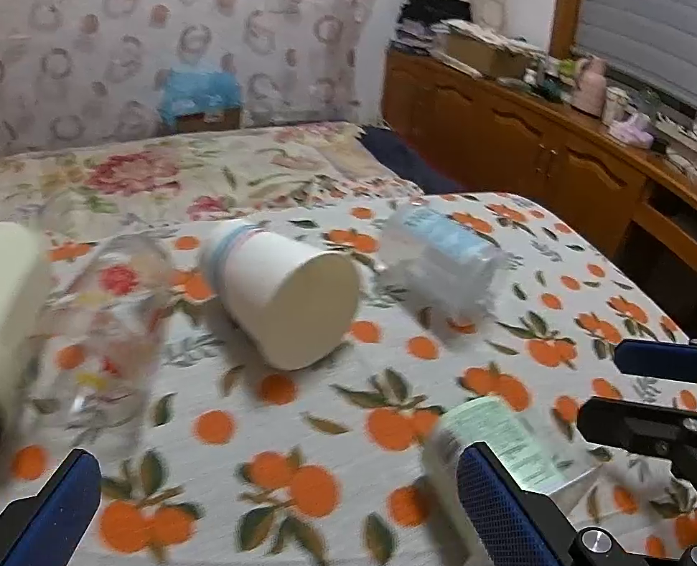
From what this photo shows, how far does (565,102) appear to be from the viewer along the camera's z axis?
5.334 ft

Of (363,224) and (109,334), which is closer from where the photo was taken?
(109,334)

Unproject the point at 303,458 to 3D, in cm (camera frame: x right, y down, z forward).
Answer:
(-2.0, 8.5, 20.1)

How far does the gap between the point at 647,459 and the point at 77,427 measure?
344 millimetres

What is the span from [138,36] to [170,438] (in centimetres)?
201.7

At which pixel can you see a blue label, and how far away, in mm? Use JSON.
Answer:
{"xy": [441, 230], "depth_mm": 291}

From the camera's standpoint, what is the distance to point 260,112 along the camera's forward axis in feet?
6.742

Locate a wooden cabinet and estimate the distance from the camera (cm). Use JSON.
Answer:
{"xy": [555, 154], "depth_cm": 140.5}

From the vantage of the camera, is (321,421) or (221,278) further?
(221,278)

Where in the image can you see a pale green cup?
(504, 448)

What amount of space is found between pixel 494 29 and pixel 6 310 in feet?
7.562

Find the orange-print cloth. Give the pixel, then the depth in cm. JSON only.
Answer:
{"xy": [268, 563], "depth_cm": 15.6}

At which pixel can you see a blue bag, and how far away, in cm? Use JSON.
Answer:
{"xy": [199, 97], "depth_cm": 180.9}

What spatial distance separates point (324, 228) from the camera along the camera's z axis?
0.379m

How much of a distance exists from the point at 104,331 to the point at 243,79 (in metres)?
2.059

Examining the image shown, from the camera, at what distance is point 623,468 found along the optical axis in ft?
0.709

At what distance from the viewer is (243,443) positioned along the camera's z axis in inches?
7.98

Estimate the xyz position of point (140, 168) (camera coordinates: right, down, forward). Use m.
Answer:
(-0.564, -0.332, 1.102)

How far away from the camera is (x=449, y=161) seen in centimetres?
195.1

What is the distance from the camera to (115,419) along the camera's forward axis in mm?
198

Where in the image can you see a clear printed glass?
(110, 333)

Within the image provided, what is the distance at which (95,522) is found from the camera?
15.2 centimetres

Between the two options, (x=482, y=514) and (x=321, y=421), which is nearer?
(x=482, y=514)
